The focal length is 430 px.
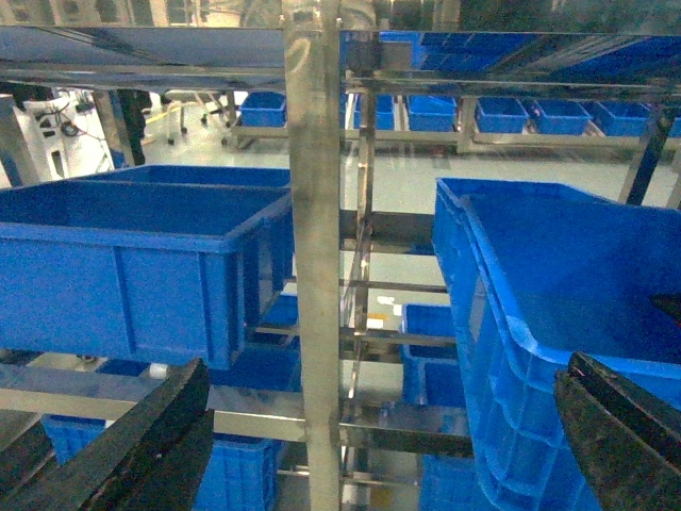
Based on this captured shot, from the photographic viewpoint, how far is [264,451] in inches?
28.35

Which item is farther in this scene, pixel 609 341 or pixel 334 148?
pixel 609 341

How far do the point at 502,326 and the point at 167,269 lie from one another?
352 mm

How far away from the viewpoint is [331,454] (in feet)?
1.581

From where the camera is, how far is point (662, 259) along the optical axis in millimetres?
647

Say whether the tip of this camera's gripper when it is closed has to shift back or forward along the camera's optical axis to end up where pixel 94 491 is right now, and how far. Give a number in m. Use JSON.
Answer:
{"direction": "back", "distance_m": 0.038}

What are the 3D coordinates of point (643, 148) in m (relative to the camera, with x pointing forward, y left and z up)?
(0.982, -0.669, 0.271)

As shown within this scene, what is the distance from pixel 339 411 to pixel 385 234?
74.0 centimetres

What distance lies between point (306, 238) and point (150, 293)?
0.246 meters

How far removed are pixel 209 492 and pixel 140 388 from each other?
0.365 meters

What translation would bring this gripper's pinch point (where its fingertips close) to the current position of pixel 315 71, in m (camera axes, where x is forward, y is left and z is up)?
(0.186, 0.032, 0.152)

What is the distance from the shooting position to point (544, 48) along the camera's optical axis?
0.368 meters

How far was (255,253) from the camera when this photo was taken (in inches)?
21.78

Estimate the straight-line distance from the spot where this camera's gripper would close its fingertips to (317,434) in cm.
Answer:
40.3

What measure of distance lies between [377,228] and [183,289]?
0.730 metres

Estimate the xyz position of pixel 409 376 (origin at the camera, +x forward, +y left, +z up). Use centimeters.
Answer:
(101.4, -13.7, -25.7)

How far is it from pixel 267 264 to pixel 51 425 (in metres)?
0.514

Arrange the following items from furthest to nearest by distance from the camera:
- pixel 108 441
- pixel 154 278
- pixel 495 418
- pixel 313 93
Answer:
pixel 154 278
pixel 495 418
pixel 313 93
pixel 108 441

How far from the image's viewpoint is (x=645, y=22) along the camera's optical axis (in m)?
0.256

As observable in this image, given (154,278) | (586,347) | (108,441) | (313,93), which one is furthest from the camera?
(586,347)

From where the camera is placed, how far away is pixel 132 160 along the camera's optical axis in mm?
1161

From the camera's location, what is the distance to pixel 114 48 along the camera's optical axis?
1.337ft

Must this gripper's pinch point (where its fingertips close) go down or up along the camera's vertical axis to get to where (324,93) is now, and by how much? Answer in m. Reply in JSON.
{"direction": "up", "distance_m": 0.141}

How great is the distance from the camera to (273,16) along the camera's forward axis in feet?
0.908

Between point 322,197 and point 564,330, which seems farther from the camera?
point 564,330

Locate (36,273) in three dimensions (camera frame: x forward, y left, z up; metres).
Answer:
(0.500, 0.365, -0.007)

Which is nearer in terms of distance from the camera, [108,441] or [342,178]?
[108,441]
